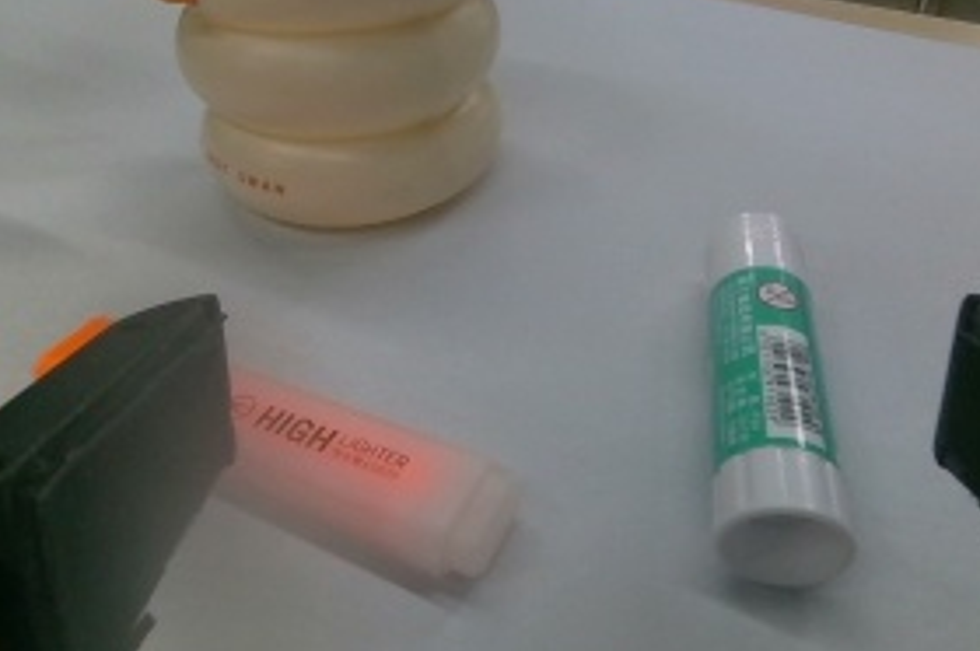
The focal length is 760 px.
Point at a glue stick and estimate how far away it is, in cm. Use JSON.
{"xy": [785, 537], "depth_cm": 13.7}
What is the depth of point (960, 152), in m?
0.284
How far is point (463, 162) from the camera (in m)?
0.245
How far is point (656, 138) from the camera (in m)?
0.293
